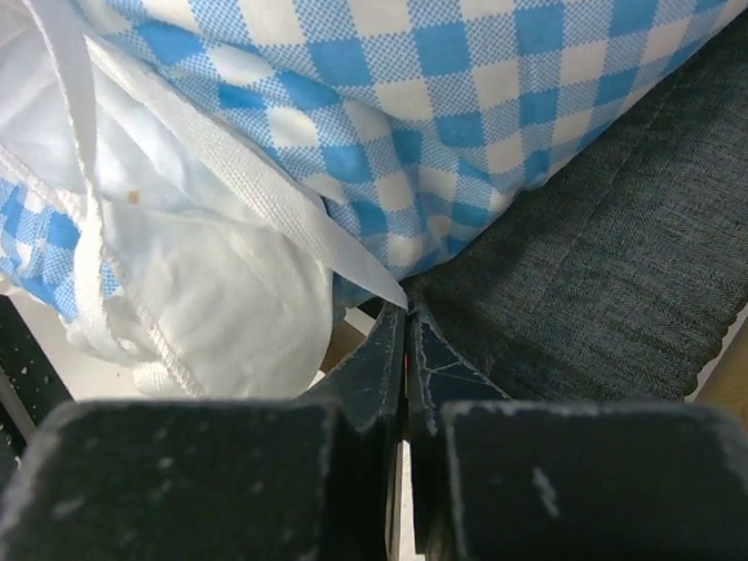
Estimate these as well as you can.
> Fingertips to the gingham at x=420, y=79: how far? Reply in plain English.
Distance is 69 millimetres.
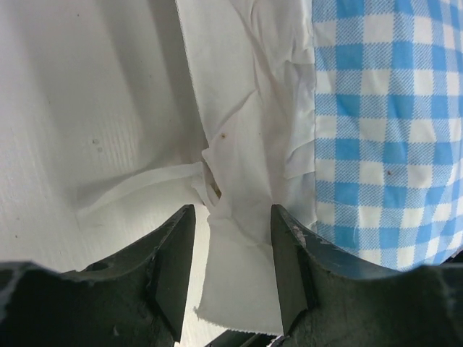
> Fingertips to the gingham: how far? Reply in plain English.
Distance is 98 millimetres.
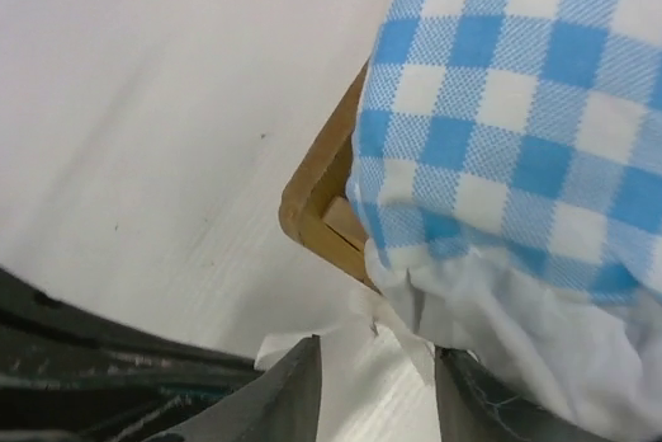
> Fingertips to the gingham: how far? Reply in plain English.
Distance is 82 millimetres.
